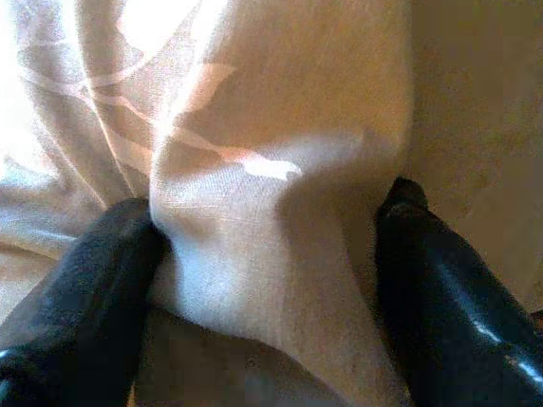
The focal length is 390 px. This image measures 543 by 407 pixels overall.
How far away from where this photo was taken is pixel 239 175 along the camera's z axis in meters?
0.07

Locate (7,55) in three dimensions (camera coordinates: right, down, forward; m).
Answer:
(-0.062, -0.035, 0.087)

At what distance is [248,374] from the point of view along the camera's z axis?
74mm

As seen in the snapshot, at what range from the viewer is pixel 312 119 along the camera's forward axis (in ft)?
0.22

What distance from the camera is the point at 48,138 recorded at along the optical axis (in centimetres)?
8.7

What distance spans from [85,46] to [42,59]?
0.041ft

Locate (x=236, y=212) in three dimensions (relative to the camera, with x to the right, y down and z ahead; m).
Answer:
(-0.006, 0.002, 0.064)

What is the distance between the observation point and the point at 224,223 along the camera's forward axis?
0.07 metres

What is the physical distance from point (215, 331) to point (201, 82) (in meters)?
0.05

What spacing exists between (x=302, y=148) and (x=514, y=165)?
6.9cm

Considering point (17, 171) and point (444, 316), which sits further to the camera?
point (17, 171)

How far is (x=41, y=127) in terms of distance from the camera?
87 mm

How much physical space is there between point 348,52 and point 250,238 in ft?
0.12

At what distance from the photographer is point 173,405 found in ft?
0.25

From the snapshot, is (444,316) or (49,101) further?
(49,101)

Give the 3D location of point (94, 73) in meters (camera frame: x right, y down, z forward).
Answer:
(-0.039, -0.028, 0.082)

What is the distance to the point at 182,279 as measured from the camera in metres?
0.07

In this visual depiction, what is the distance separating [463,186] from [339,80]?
0.182 feet

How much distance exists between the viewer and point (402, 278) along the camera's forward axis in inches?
2.91

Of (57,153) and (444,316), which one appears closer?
(444,316)

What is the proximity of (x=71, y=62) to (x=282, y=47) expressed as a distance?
5.1cm
